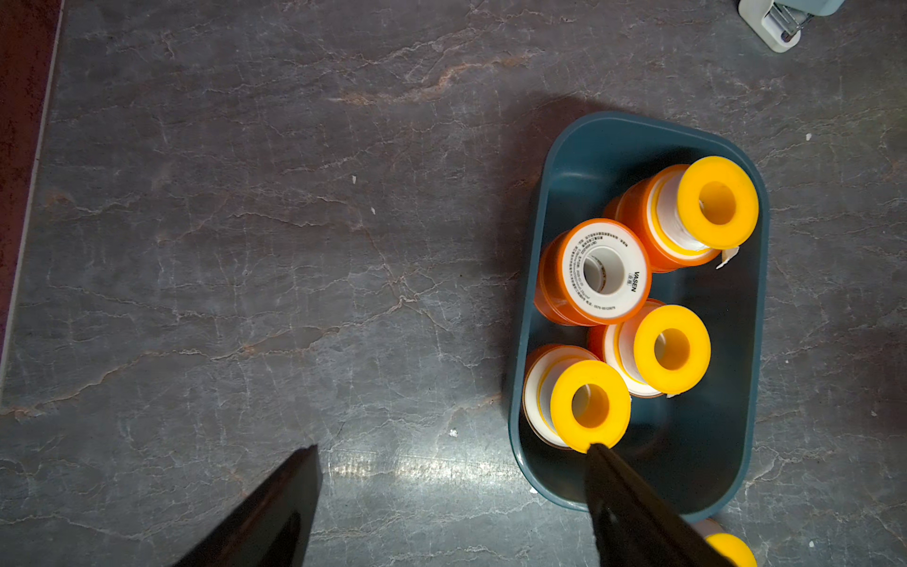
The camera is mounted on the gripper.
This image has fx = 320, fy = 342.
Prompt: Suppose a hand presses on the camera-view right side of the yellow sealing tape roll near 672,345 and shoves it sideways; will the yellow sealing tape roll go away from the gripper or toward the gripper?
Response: toward the gripper

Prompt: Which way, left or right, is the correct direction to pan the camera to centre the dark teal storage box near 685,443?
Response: right

